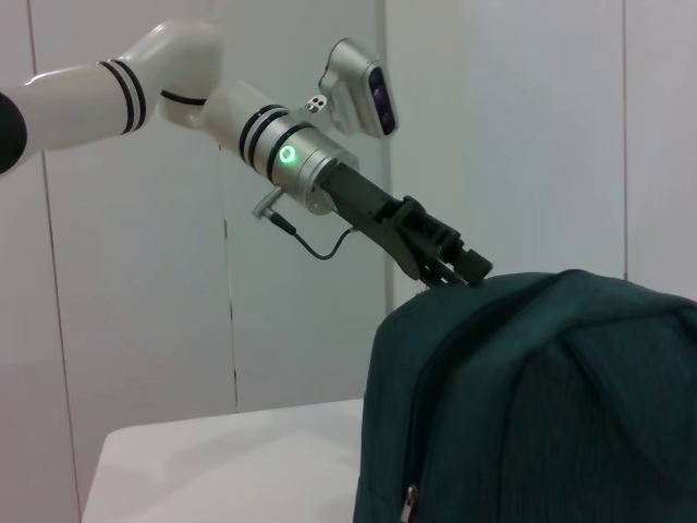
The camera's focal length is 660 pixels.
Query: As seen in the photo, which lies farther from the camera: the spot at pixel 254,332 or the spot at pixel 582,23?
Result: the spot at pixel 254,332
Query: From this vantage point, how far off is the spot at pixel 429,17?
Result: 46 inches
Query: The spot at pixel 180,146 or the spot at pixel 571,502, farther from camera?
Result: the spot at pixel 180,146
Query: Let me know the depth of the spot at pixel 612,291.
Result: 14 inches
Query: Camera-to-spot at pixel 634,331 range?
Result: 13 inches
Query: If I drew a straight line from the spot at pixel 571,502 to the spot at pixel 254,332, how long would it be?
Result: 48 inches
